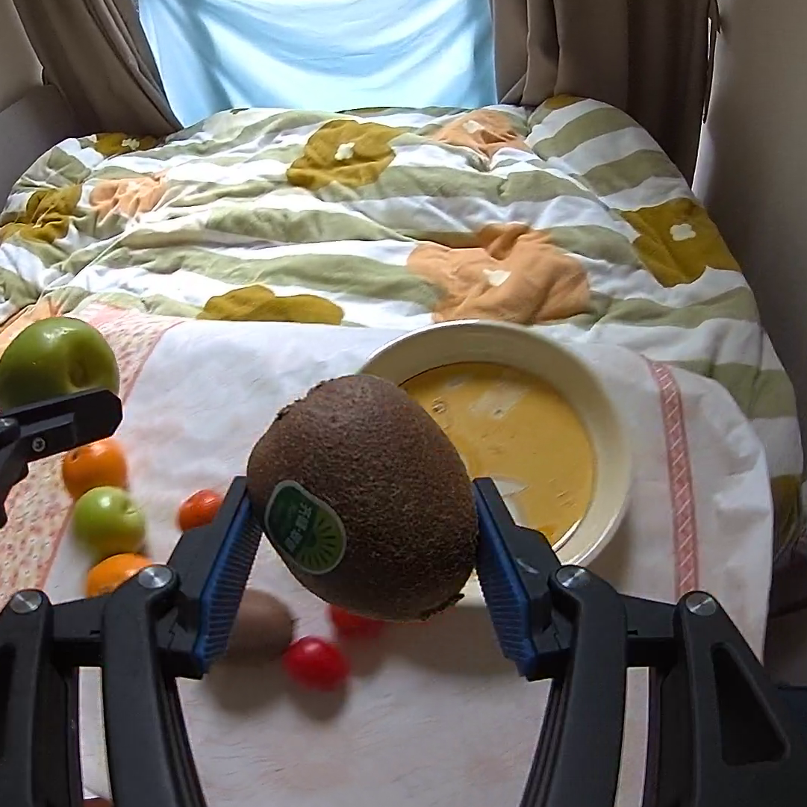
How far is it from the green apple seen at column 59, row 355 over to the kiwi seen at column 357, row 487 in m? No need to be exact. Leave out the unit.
0.12

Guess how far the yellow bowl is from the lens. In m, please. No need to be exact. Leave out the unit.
0.33

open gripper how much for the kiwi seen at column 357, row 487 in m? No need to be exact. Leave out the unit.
0.05

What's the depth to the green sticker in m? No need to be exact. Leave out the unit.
0.09

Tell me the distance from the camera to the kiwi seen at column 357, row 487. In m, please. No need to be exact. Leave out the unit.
0.09

